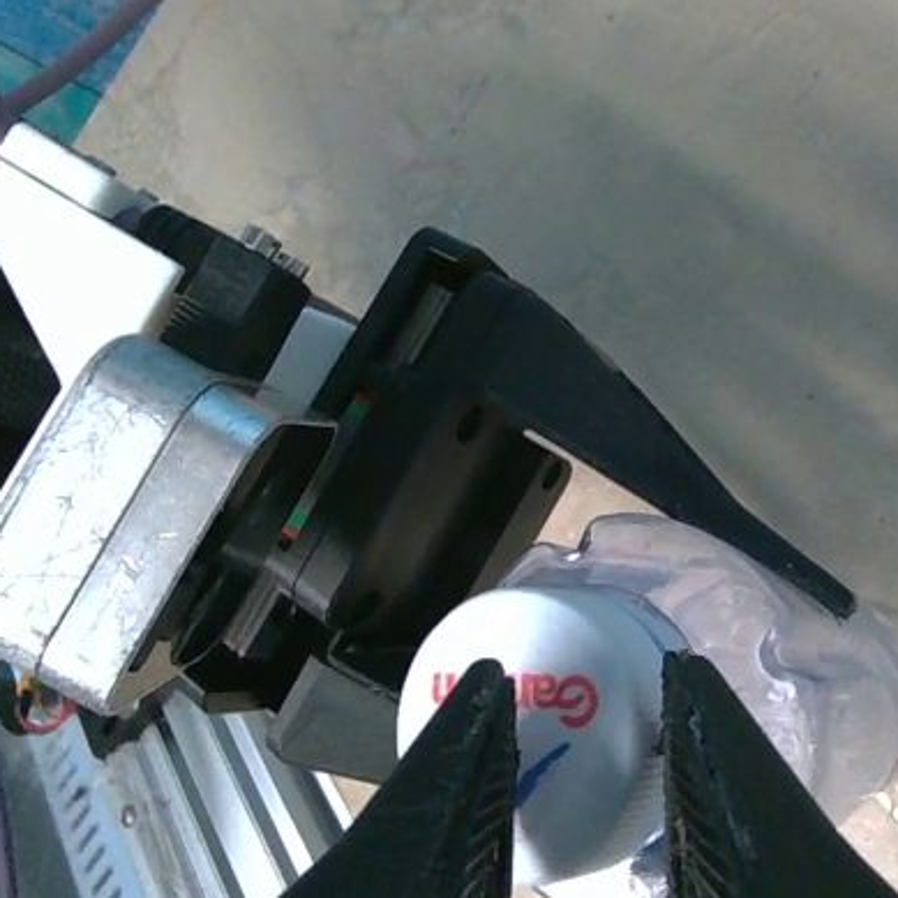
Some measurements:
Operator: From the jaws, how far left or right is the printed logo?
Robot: Left 6 millimeters
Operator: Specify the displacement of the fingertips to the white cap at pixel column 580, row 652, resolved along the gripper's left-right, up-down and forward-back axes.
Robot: Left 1 millimeter, up 4 millimeters, forward 4 millimeters
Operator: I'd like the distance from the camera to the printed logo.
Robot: Around 97 millimeters
